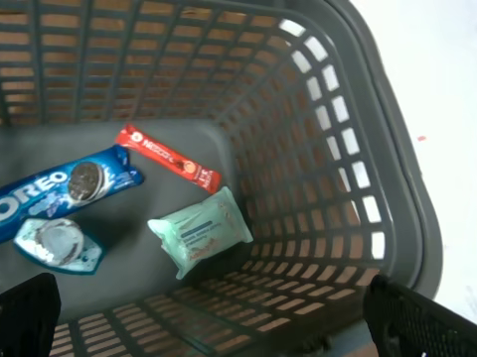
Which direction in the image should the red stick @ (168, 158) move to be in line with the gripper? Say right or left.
right
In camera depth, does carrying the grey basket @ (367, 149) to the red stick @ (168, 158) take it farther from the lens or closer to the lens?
farther
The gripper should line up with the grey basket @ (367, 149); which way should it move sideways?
right
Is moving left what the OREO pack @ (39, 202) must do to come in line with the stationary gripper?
no
